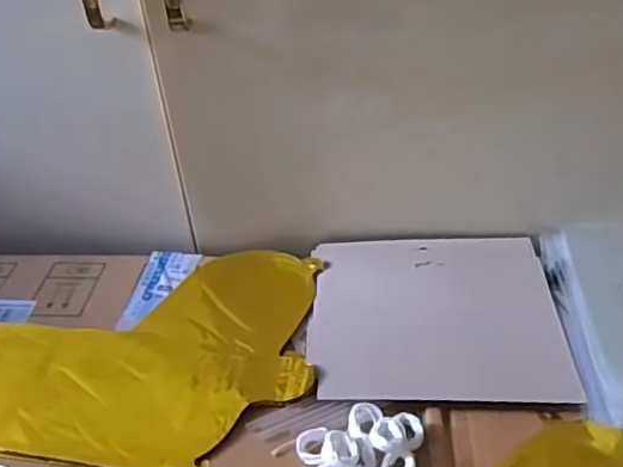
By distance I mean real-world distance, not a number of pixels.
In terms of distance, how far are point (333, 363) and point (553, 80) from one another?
37.5cm

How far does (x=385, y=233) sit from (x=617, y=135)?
0.800 feet

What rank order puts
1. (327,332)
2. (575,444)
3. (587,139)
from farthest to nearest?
(587,139)
(327,332)
(575,444)

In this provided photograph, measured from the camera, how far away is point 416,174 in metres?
0.745

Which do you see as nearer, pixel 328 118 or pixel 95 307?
pixel 95 307

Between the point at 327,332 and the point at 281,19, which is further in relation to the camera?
the point at 281,19

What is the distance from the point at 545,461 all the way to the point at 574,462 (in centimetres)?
1.8

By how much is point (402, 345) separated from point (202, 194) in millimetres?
262

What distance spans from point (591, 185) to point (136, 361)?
1.540 ft

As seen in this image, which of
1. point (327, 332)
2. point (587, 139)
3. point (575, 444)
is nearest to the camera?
point (575, 444)

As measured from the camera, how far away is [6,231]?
90.8 cm

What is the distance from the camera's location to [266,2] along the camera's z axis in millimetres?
697

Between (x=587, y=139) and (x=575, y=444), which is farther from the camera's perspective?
(x=587, y=139)

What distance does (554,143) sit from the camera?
2.295ft

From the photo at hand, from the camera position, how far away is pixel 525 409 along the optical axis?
0.499 meters

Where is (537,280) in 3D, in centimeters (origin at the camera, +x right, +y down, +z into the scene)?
(19.6, 4.1, 59.6)

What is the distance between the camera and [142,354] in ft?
1.813

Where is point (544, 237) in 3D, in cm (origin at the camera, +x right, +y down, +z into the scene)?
(21.3, 0.4, 63.1)

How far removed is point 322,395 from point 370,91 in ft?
1.188

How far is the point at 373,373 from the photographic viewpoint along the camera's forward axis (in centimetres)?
52.5

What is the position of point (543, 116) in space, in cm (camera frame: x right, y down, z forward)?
(23.5, -11.9, 70.3)

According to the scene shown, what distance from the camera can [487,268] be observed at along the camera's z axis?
61.1 centimetres

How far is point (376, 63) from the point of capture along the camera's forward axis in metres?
0.727
